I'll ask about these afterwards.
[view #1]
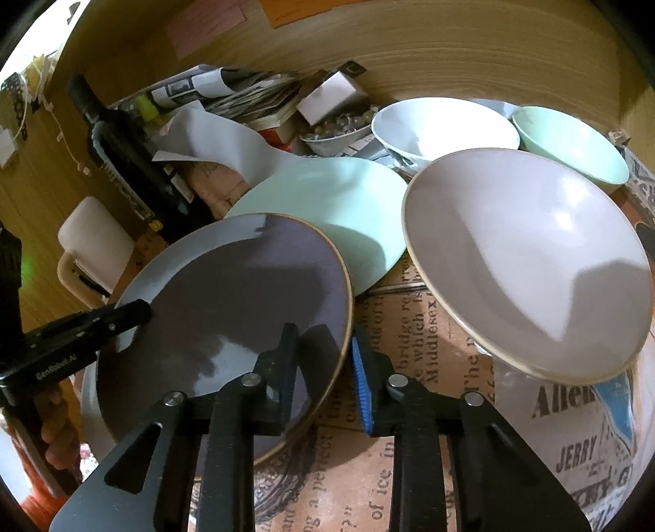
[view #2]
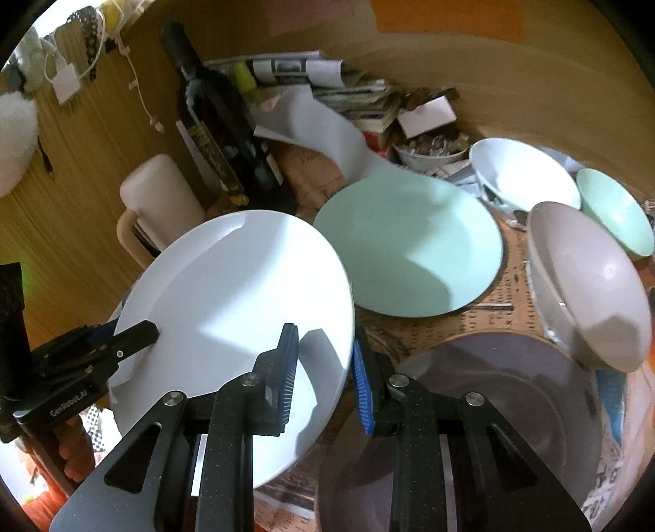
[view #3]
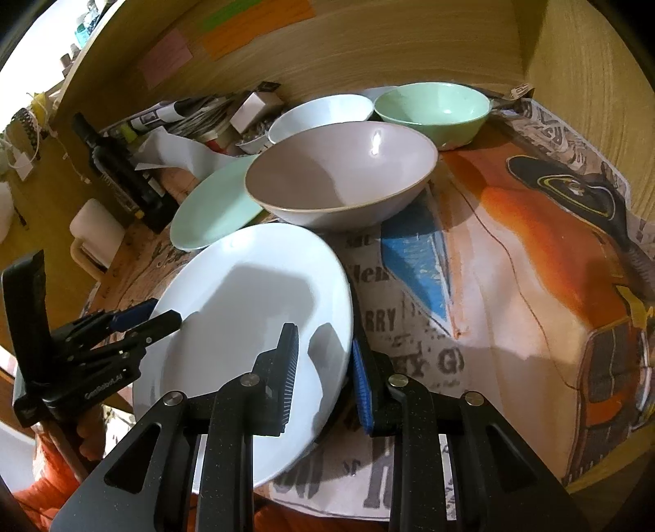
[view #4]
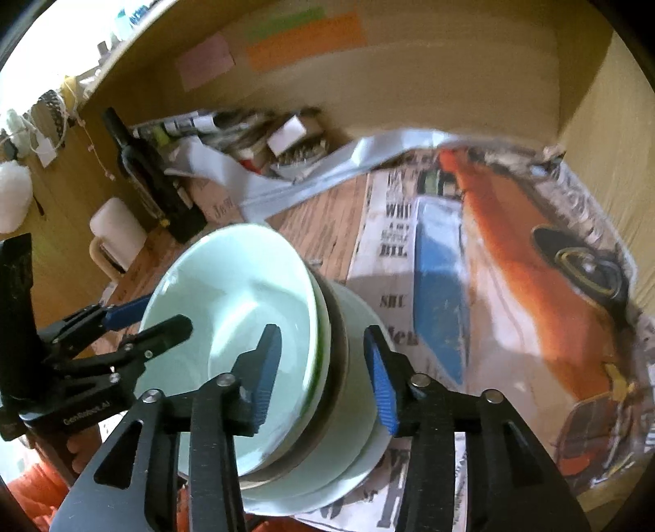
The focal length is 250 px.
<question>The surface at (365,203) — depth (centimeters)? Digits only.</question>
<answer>31.5</answer>
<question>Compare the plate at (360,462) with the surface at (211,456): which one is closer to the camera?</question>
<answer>surface at (211,456)</answer>
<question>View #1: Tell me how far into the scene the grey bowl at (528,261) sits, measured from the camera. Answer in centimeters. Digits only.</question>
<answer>12.8</answer>
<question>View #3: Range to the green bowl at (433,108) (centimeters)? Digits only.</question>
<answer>26.8</answer>
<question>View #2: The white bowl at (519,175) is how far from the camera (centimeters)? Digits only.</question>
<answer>22.8</answer>
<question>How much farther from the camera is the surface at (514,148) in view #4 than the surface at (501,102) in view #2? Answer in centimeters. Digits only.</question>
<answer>6.7</answer>
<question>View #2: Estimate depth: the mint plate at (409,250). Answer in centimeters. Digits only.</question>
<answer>22.4</answer>
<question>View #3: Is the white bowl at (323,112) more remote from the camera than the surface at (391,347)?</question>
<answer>yes</answer>
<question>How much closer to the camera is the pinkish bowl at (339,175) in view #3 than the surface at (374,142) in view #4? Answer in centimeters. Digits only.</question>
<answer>11.4</answer>
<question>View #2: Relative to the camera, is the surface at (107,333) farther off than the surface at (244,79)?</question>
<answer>no</answer>
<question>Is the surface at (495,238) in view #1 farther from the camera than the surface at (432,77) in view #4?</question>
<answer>no</answer>
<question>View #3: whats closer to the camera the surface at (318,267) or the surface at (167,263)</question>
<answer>surface at (318,267)</answer>
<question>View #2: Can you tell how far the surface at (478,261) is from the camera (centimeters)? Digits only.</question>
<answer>18.9</answer>
